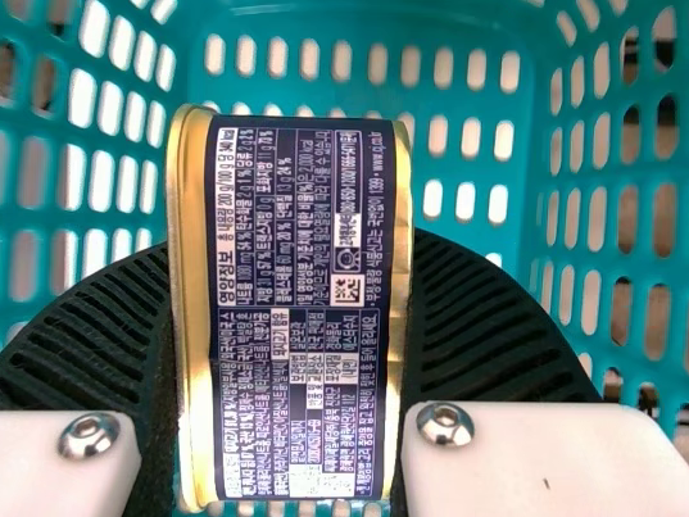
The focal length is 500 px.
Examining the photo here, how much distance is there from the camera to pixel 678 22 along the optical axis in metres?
0.171

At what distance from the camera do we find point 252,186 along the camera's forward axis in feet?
0.320

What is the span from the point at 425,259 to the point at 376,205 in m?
0.024

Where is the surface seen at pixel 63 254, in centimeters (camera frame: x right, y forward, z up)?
(-11.6, 20.2, 0.2)

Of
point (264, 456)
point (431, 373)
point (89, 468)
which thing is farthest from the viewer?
point (264, 456)

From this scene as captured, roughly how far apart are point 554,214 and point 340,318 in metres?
0.180

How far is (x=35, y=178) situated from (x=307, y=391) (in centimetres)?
14.4

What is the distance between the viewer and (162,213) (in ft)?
0.884

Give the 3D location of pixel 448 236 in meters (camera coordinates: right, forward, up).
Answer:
(0.059, 0.285, 0.013)

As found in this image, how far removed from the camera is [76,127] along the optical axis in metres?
0.199

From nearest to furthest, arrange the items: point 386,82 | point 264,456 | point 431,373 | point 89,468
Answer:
point 89,468 → point 431,373 → point 264,456 → point 386,82

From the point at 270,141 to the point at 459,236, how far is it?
0.203m

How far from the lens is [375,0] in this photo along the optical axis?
266 millimetres

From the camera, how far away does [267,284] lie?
10.1 centimetres

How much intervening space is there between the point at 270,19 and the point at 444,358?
248mm

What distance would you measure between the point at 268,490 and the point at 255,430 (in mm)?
15

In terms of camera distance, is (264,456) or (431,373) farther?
(264,456)

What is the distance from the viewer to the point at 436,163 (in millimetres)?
280

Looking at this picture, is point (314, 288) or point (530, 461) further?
point (314, 288)

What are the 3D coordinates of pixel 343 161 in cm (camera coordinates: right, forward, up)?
(0.0, 9.9, 1.9)

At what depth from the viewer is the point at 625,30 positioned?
0.647 feet

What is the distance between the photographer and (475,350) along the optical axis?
9.1 centimetres

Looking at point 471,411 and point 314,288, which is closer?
point 471,411
